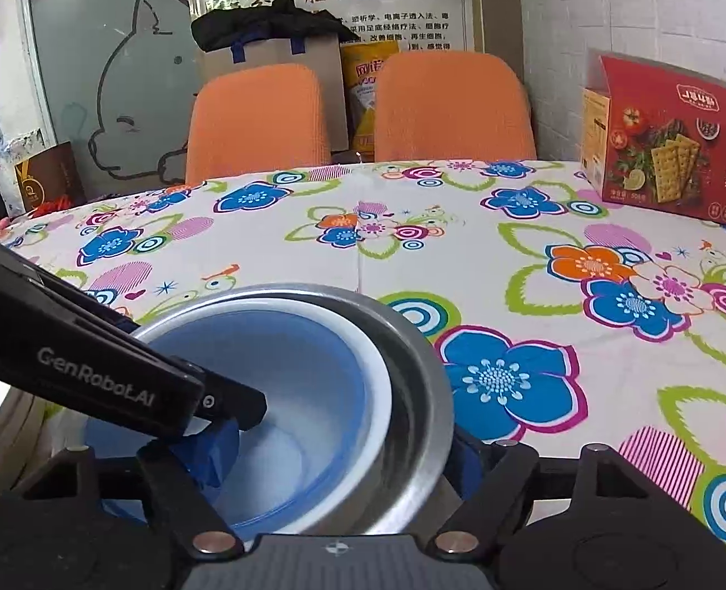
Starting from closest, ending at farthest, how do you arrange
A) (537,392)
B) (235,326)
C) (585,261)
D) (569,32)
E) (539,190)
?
(235,326)
(537,392)
(585,261)
(539,190)
(569,32)

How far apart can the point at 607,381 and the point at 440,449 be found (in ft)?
0.423

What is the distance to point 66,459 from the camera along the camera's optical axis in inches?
2.70

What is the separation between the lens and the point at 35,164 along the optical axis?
1.244m

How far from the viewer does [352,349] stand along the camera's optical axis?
12.9 centimetres

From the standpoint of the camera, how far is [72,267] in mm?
354

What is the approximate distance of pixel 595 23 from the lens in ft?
2.115

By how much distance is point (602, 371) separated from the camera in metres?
0.186

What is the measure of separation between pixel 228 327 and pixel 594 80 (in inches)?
18.79

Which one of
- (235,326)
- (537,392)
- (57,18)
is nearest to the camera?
(235,326)

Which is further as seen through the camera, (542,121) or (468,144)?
(542,121)

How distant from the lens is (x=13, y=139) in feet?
4.506

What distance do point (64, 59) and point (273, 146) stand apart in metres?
1.284

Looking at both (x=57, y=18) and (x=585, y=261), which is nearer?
(x=585, y=261)

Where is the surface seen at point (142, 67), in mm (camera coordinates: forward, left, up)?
(1256, 827, 895)

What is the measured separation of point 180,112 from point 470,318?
1541mm

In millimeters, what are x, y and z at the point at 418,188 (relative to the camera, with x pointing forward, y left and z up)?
(422, -59, 111)

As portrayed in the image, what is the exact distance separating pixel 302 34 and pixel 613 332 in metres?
1.171

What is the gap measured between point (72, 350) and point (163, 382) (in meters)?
0.025

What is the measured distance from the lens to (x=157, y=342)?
146 mm

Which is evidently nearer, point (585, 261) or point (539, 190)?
point (585, 261)

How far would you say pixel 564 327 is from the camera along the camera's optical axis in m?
0.218

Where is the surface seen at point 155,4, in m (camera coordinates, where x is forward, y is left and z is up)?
(1.109, 0.737, 1.096)
